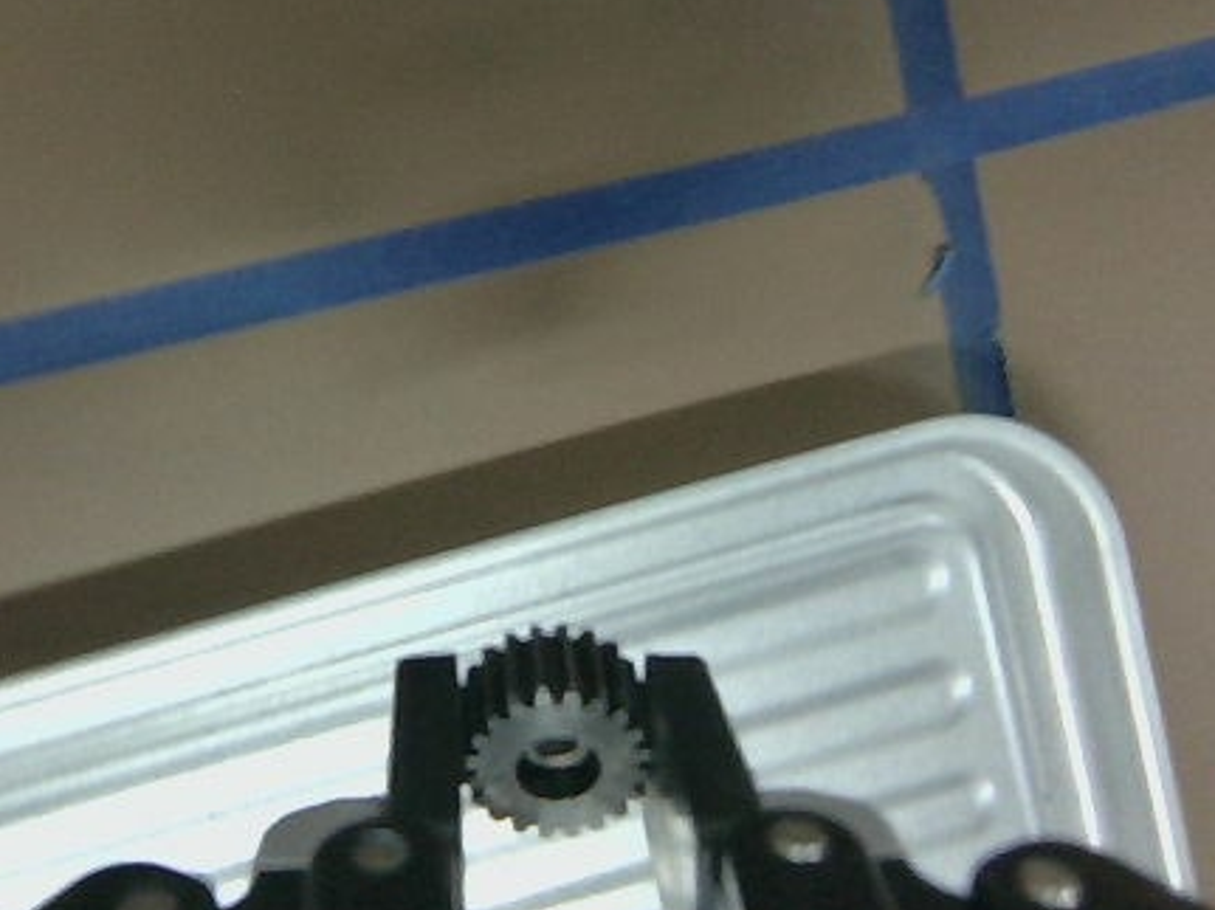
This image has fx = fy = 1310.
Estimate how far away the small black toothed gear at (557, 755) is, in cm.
13.6
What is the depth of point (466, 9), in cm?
21.4
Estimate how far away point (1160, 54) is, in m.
0.223
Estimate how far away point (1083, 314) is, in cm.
22.5
